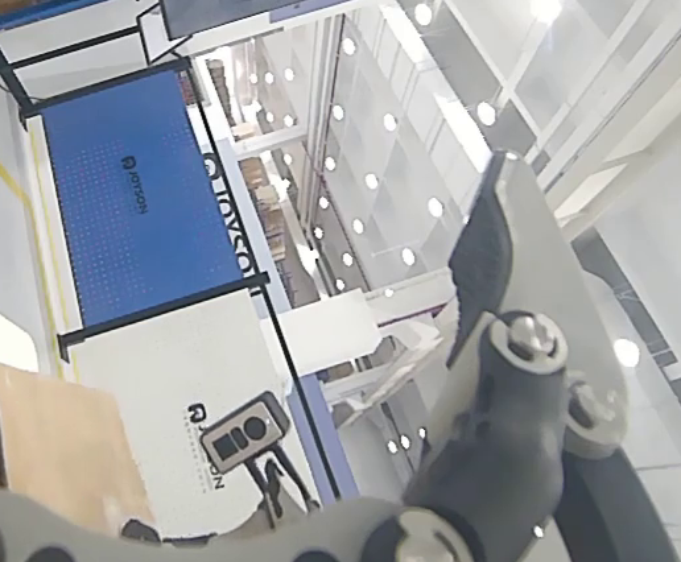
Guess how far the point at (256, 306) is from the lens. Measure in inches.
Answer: Approximately 131.9in.
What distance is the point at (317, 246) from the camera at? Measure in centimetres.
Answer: Depth: 690.3cm.
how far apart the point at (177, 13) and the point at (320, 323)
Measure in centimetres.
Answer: Best guess: 415.7cm.
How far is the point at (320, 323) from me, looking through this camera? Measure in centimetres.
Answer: About 644.9cm from the camera.
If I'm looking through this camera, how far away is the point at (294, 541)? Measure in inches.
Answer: About 2.7in from the camera.
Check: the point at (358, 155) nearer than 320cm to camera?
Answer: no
